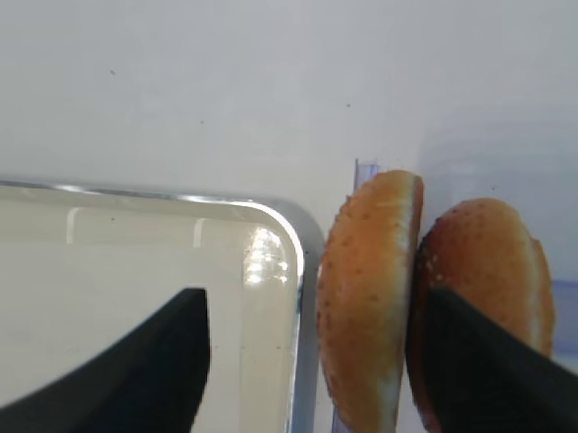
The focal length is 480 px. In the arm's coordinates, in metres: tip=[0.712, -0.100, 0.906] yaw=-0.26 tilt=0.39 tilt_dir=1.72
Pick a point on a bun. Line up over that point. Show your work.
Bun: at (363, 297)
Spot straight below the gripper: (322, 307)
Offset right in the picture ≈ 0.012 m
Offset up in the picture ≈ 0.004 m
Picture right, in the arm's axes = (cos(yaw), sin(yaw)) = (cos(-0.26), sin(-0.26)) = (0.966, -0.257)
Picture up, in the arm's axes = (-sin(yaw), cos(yaw)) = (0.257, 0.966)
Move = offset right × picture right + offset up × picture up = 0.012 × (0.966, -0.257) + 0.004 × (0.257, 0.966) = (0.013, 0.001) m
Target = tip + move = (0.712, -0.100) + (0.013, 0.001) = (0.725, -0.099) m
Length of the move = √(0.013² + 0.001²) = 0.013 m
Lined up already (within 0.02 m)? 0.013 < 0.02, so yes
